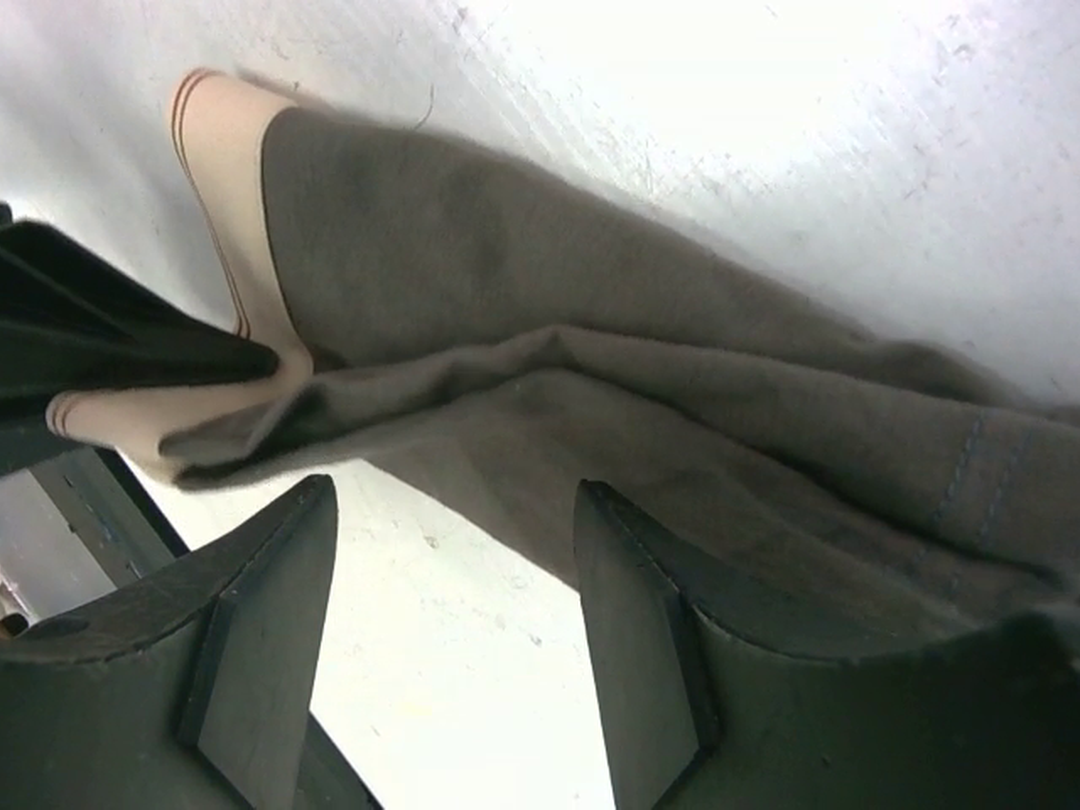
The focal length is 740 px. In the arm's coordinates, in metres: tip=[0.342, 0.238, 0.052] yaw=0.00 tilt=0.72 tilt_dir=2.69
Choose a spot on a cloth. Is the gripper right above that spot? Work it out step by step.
Cloth: at (549, 350)
Where the gripper would land: (519, 439)
Offset right in the picture ≈ 0.005 m
Offset up in the picture ≈ 0.024 m
Picture right, in the arm's axes = (cos(yaw), sin(yaw)) = (cos(0.00), sin(0.00)) = (1.000, 0.000)
Picture up, in the arm's axes = (-sin(yaw), cos(yaw)) = (0.000, 1.000)
Move = offset right · picture right + offset up · picture up = 0.005 · (1.000, 0.000) + 0.024 · (0.000, 1.000) = (0.005, 0.024) m
Target = tip + move = (0.342, 0.238) + (0.005, 0.024) = (0.347, 0.262) m
Distance to move = √(0.005² + 0.024²) = 0.025 m
Lined up (within 0.02 m)? 0.025 ≥ 0.02, so no
